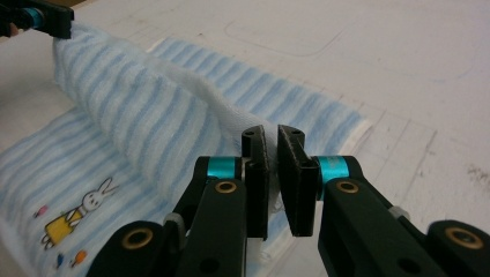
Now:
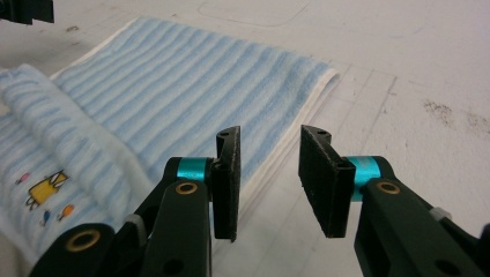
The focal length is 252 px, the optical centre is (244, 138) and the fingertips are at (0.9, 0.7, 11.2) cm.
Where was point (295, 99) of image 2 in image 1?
[323, 153]
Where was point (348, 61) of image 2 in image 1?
[382, 107]
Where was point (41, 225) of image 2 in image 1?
[54, 268]
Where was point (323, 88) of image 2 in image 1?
[354, 144]
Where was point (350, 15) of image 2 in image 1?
[387, 50]
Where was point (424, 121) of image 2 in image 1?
[468, 192]
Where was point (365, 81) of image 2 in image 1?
[401, 133]
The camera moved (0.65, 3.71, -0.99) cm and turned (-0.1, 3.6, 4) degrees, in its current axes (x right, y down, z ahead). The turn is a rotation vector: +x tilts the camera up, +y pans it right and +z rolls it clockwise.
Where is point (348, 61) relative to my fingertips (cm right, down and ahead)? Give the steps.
Same point in image 1: (382, 107)
Lens distortion: small
Corrected for the turn = (382, 107) rotated by (0.1, -3.6, -4) degrees = (360, 99)
Parallax in y = 99 - 61 = 38 px
Pixels from centre = 99 - 138 = -39 px
Depth = (focal length · move down - pixels from centre · move ahead) / parallax = (252 · 3.71 - (-39) · (-0.99)) / 38 = (934.92 - 38.61) / 38 = 896.31 / 38 = 23.6 cm
Right of the camera = (x - centre x) · depth / focal length = (348 - 244) · 23.6 / 252 = 9.7 cm
Down from the camera = (y - centre y) · depth / focal length = (61 - 138) · 23.6 / 252 = -7.2 cm
Offset = (right, down, depth) - fingertips = (9.7, -7.2, 23.6) - (0.9, 0.7, 11.2) = (8.8, -7.9, 12.4) cm
Between the fingers? no
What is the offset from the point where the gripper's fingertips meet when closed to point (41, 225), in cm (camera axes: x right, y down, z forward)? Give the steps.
Same point in image 1: (54, 268)
Lens distortion: small
Corrected for the turn = (54, 268) rotated by (0.1, -3.6, -4) degrees = (38, 288)
Parallax in y = 288 - 225 = 63 px
Pixels from centre = 288 - 138 = 150 px
Depth = (focal length · move down - pixels from centre · move ahead) / parallax = (252 · 3.71 - 150 · (-0.99)) / 63 = (934.92 - (-148.5)) / 63 = 1083.42 / 63 = 17.2 cm
Right of the camera ≈ -14.1 cm
Down from the camera ≈ 6.0 cm
Offset = (right, down, depth) - fingertips = (-14.1, 6.0, 17.2) - (0.9, 0.7, 11.2) = (-15.0, 5.3, 6.0) cm
Between the fingers? no
